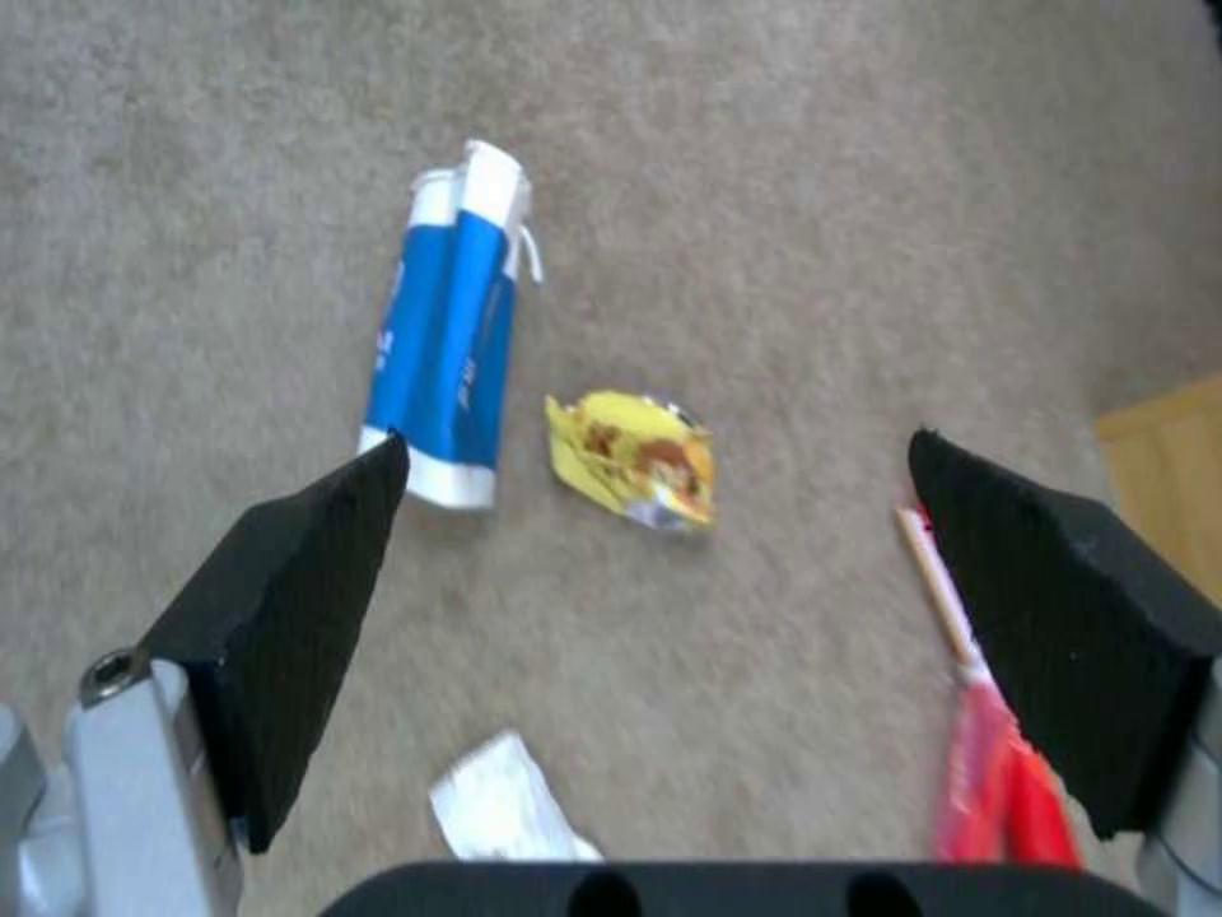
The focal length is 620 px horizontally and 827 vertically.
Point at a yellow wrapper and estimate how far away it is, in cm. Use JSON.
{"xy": [634, 454], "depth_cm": 34.1}
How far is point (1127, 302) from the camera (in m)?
0.576
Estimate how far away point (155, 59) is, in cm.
31.1
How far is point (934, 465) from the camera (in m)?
0.114
